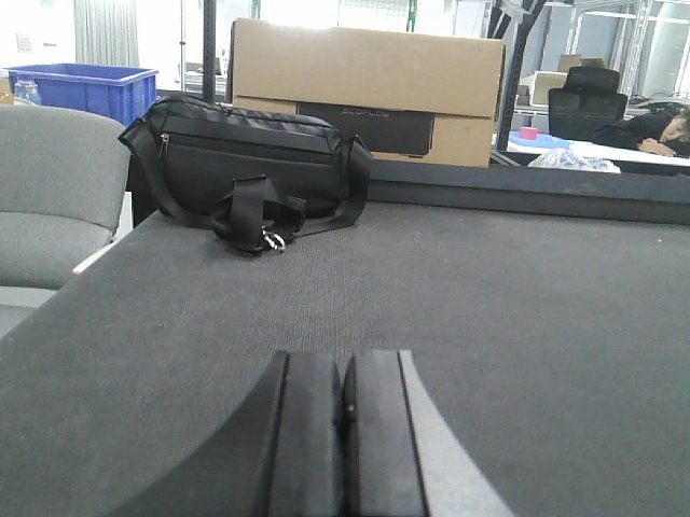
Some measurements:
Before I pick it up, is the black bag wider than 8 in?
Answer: yep
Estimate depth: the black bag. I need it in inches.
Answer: 29.5 in
